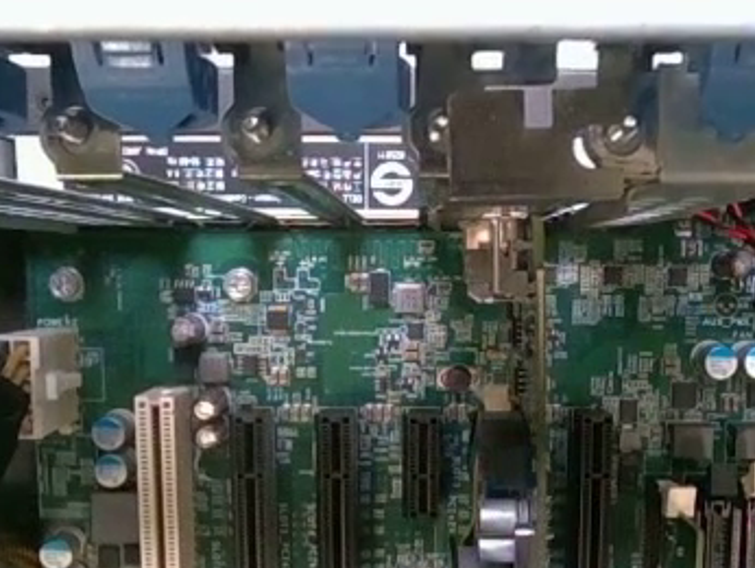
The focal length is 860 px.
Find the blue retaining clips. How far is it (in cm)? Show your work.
Location: (345, 75)
Opposite edges: (289, 88), (409, 88)
Span in the image = 409 - 289 = 120 px
Actual span ≈ 1.2 cm
Depth = focal length * actual span / span in the image = 860 * 1.2 / 120 = 8.6 cm
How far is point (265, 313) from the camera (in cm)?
20.7
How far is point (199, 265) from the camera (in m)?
0.205
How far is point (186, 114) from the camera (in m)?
0.086
